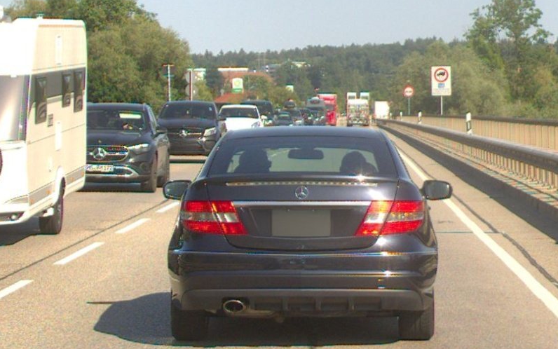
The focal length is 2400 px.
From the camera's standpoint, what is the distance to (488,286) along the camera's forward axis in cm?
1900

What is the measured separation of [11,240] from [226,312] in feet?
37.6

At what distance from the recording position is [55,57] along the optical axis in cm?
2655

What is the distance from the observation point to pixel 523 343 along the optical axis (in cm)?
1456

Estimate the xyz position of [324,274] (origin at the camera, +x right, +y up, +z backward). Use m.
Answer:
(0.27, -0.58, -14.19)

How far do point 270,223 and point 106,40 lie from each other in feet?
59.8

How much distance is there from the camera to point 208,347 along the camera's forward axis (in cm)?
1461

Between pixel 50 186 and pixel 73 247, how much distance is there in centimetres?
204

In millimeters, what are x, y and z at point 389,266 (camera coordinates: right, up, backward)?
(648, -536, -14105)

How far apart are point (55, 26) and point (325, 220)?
13047 millimetres

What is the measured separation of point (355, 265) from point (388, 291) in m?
0.24

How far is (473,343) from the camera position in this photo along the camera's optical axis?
14.7 metres

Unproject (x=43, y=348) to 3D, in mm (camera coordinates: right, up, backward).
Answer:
(-1424, -1047, -14634)

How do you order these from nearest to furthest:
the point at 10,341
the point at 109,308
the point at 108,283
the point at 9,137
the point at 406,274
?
the point at 406,274 < the point at 10,341 < the point at 109,308 < the point at 108,283 < the point at 9,137

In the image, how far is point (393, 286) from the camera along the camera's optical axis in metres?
14.1

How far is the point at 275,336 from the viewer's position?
1519cm

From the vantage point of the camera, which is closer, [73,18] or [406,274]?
[406,274]

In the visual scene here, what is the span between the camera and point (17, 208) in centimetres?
2618

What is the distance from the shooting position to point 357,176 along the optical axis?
1419 centimetres

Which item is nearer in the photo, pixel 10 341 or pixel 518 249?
pixel 10 341

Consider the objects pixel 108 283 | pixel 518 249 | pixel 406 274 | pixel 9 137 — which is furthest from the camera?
pixel 9 137

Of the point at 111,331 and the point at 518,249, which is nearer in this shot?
the point at 111,331

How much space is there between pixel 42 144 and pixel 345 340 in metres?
11.8
